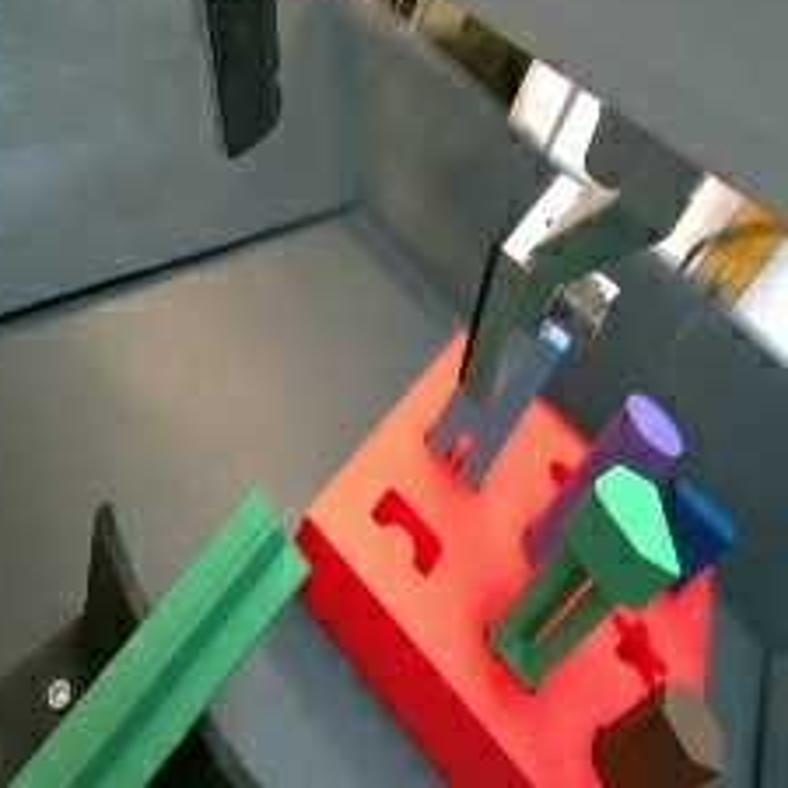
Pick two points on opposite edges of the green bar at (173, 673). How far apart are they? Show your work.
Actual size ≈ 3.5 cm
Edges: (132, 639), (208, 701)
Size in the image = √((208 - 132)² + (701 - 639)²) = 98 px
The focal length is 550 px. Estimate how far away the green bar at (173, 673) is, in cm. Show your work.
Depth = focal length · actual size / size in the image = 550 · 3.5 / 98 = 19.6 cm
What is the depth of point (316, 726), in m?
0.29
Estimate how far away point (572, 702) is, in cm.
29.7
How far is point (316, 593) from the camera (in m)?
0.32
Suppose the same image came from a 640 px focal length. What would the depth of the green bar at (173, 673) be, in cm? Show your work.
Depth = focal length · actual size / size in the image = 640 · 3.5 / 98 = 22.9 cm
